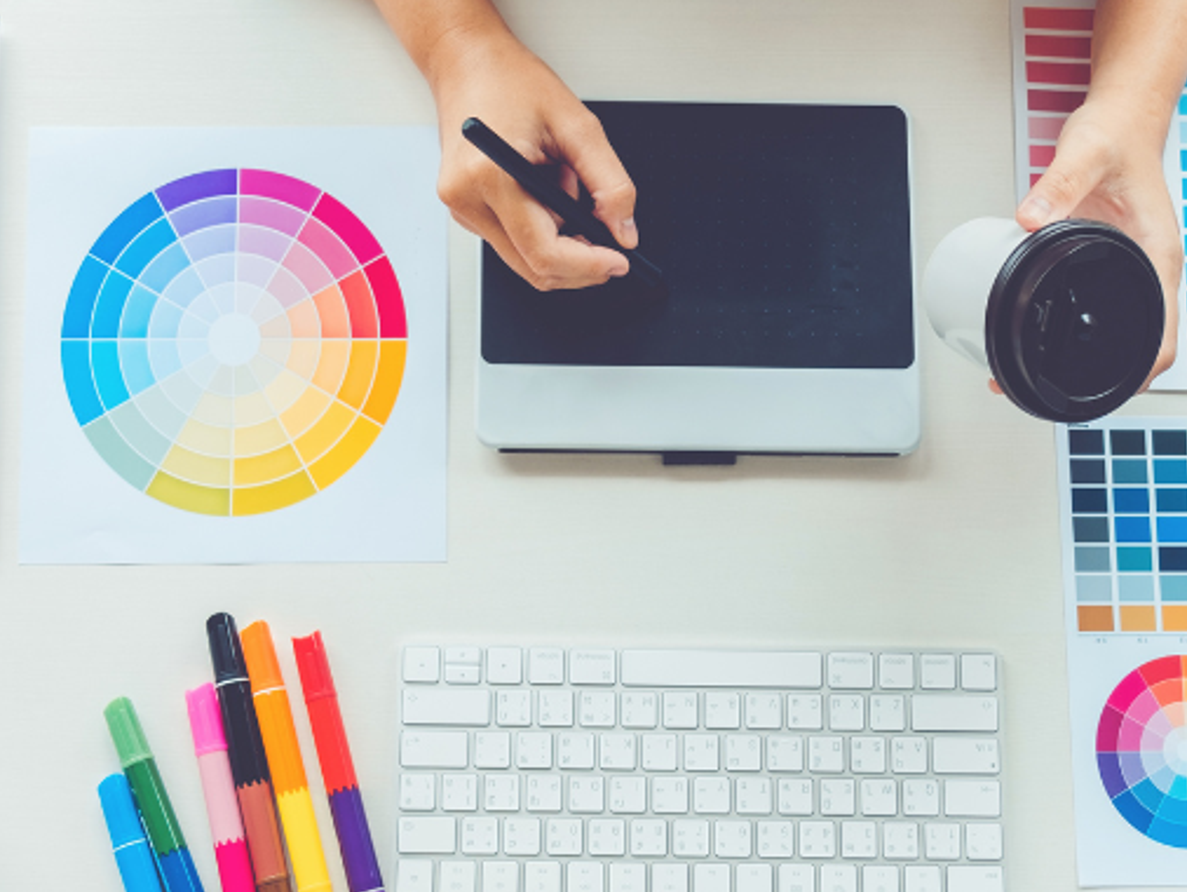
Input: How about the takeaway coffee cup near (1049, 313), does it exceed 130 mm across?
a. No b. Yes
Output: a.
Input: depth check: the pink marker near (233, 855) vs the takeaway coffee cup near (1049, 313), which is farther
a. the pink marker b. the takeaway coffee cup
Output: a.
